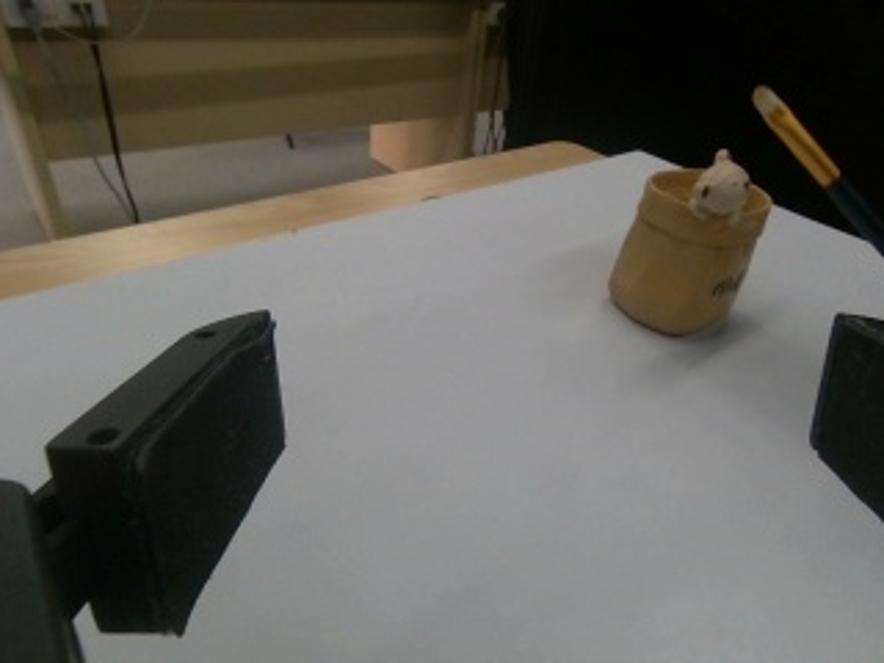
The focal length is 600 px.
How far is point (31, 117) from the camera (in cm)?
123.0
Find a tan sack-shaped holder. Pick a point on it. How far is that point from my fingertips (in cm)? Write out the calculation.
Where the fingertips would meet: pixel (537, 371), depth ≈ 11.4 cm
Tan sack-shaped holder: pixel (678, 272), depth ≈ 33.5 cm
Ahead = object depth - fingertip depth = 33.5 - 11.4 = 22.1 cm
Right of the fingertips ≈ 9.8 cm
Down from the fingertips ≈ -4.1 cm
Distance = √(ahead² + right² + down²) = √(22.1² + 9.8² + (-4.1)²) = 24.5 cm
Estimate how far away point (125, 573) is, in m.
0.064
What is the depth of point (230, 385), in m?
0.081
